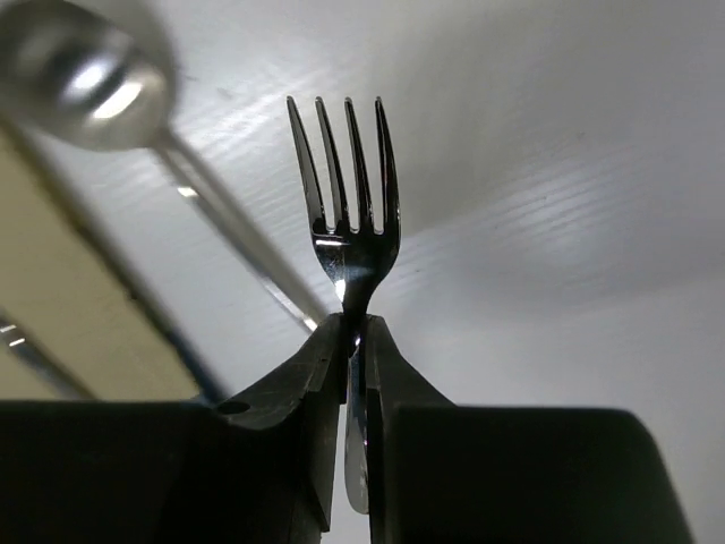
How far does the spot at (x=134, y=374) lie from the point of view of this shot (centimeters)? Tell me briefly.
21.4 cm from the camera.
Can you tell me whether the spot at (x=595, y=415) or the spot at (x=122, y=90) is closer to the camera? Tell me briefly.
The nearer one is the spot at (x=595, y=415).
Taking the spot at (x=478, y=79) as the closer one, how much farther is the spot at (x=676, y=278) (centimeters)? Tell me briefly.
By about 2.9 cm.
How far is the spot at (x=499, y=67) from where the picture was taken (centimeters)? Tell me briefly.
It's 13.8 cm away.
